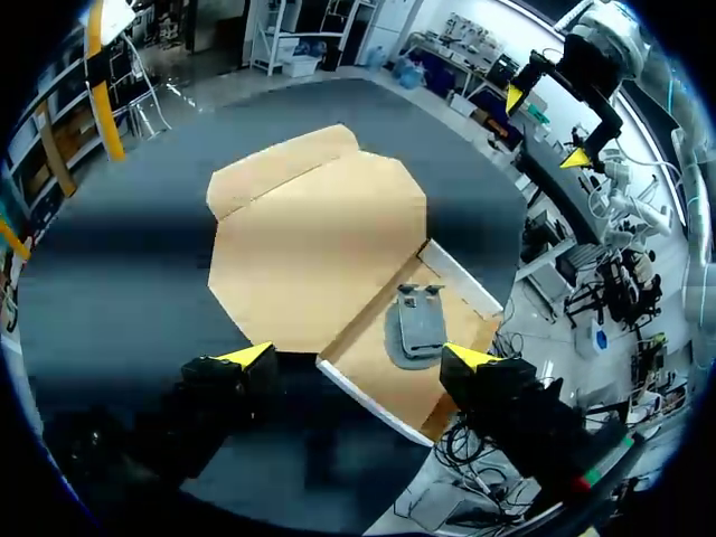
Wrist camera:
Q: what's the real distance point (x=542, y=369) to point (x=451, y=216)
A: 1722 millimeters
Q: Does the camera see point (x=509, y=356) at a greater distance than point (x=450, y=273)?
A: yes
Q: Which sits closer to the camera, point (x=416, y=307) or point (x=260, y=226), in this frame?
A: point (x=260, y=226)
